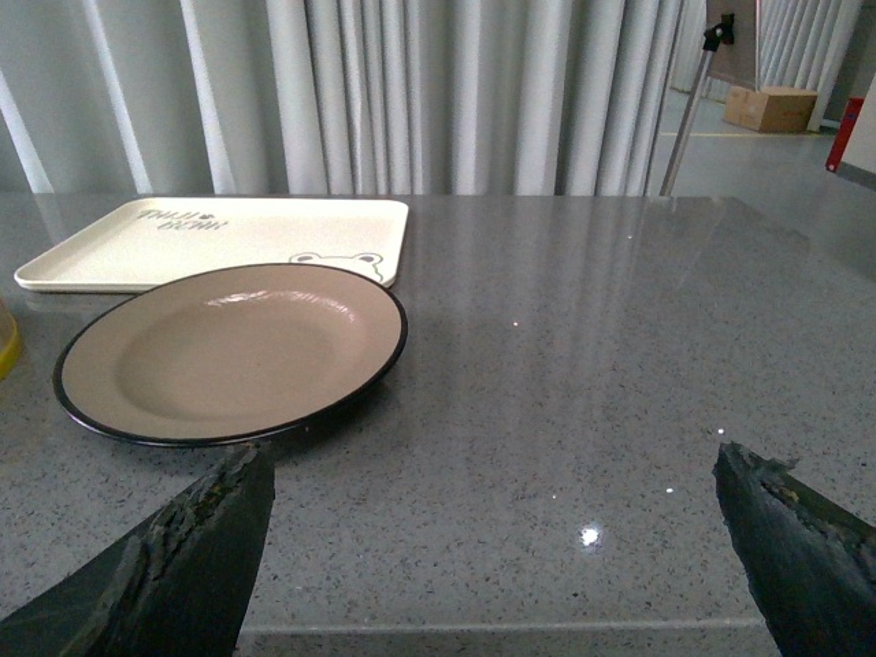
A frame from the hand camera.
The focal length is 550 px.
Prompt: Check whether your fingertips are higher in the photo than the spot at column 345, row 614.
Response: Yes.

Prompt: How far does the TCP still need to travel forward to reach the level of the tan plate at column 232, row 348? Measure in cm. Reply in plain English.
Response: Moving straight along its axis, the tool tip reaches the level of the tan plate at column 232, row 348 after 26.9 cm.

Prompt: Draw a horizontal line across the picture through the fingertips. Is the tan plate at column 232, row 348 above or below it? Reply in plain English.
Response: The tan plate at column 232, row 348 appears above the fingertips in the picture.

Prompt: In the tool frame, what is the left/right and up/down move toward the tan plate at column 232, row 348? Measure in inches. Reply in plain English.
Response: To line the gripper up with the tan plate at column 232, row 348 in its own frame, it should move 6.4 in to the left and 5.6 in down.

